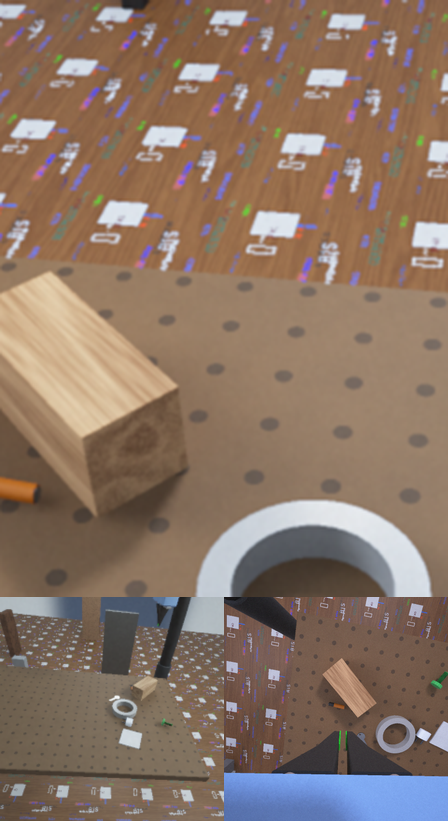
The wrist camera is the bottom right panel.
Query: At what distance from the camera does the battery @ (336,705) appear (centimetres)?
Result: Looking through the camera, the battery @ (336,705) is about 44.7 cm away.
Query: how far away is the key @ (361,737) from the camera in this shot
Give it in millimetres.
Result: The key @ (361,737) sits 474 mm from the camera.
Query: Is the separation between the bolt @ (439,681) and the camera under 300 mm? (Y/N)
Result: N.
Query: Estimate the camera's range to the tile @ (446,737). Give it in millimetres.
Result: The distance from the camera to the tile @ (446,737) is 461 mm.
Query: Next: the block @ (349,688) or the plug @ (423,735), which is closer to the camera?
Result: The block @ (349,688) and the plug @ (423,735) differ in depth, and the closer of them is the block.
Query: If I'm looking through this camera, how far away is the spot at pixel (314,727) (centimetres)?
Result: Relative to the camera, the spot at pixel (314,727) sits at a depth of 47.7 cm.
